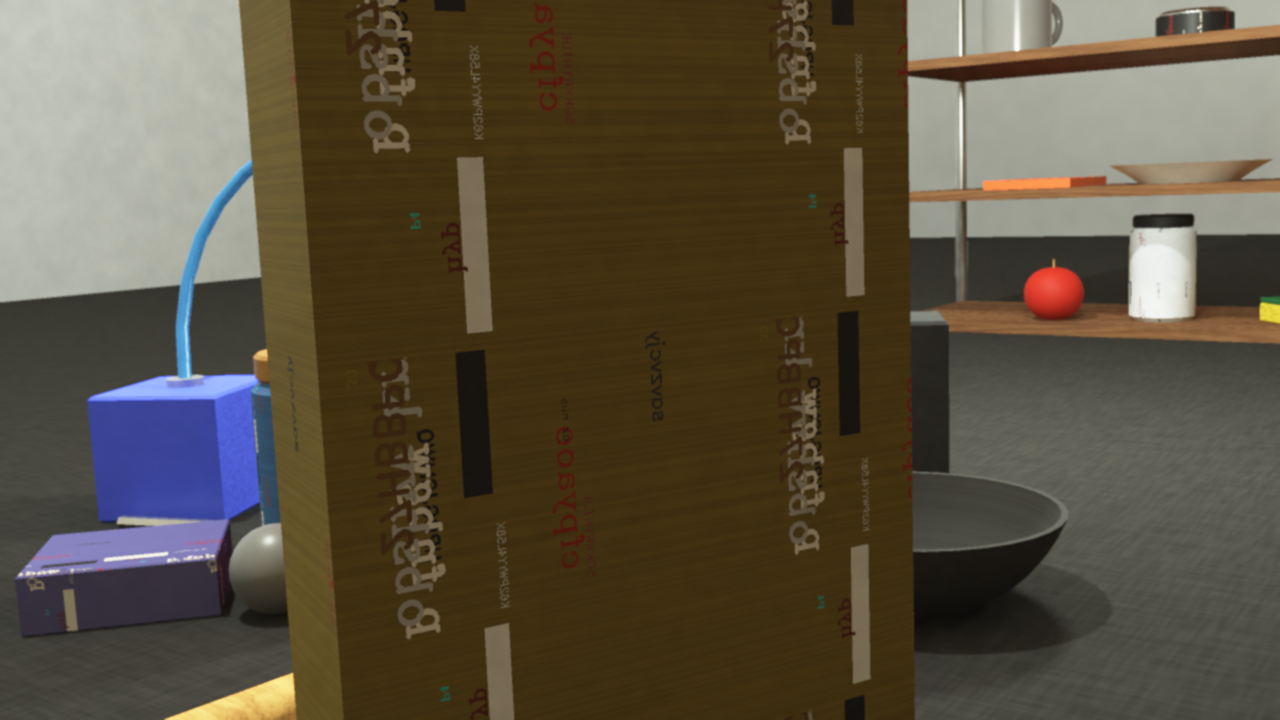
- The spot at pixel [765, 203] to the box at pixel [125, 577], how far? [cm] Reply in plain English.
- The distance separating the spot at pixel [765, 203] and the box at pixel [125, 577] is roughly 38.5cm.
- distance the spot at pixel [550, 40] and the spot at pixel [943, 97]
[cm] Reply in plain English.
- The distance separating the spot at pixel [550, 40] and the spot at pixel [943, 97] is roughly 385.7cm.
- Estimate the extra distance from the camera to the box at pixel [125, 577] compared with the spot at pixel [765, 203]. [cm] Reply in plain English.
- How much farther the box at pixel [125, 577] is than the spot at pixel [765, 203] from the camera: 22.1cm.
